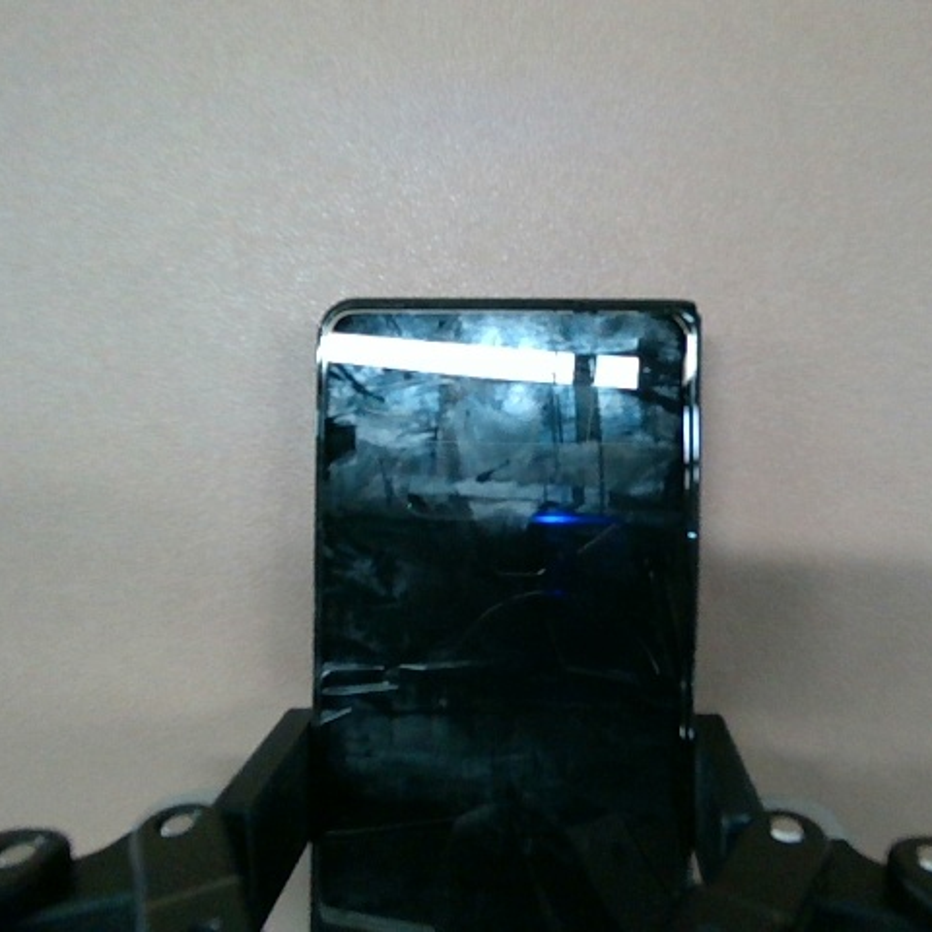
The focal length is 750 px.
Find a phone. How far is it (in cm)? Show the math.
Pixel: (505, 564)
Edges: (317, 613), (694, 618)
Size in pixels = sqrt((694 - 317)^2 + (618 - 613)^2) = 377 px
Actual size: about 7.2 cm
Depth = focal length * actual size / size in pixels = 750 * 7.2 / 377 = 14.3 cm
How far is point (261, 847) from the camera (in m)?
0.122
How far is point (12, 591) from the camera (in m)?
0.158
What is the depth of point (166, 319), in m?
0.156
